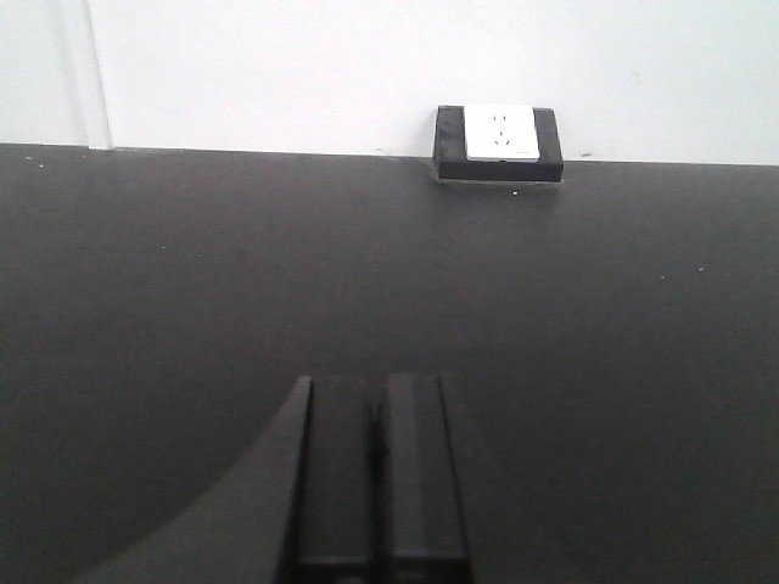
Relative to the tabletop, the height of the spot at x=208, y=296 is 0.0 centimeters.
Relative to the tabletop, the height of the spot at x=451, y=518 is 17.5 centimeters.
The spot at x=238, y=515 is 17.6 centimeters above the tabletop.
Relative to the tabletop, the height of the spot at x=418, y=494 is 17.4 centimeters.
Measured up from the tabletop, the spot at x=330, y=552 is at 17.2 centimeters.
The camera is 24.0 centimeters above the tabletop.
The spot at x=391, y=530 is 17.4 centimeters above the tabletop.
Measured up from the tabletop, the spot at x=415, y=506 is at 17.4 centimeters.
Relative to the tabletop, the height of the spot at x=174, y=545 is 17.8 centimeters.
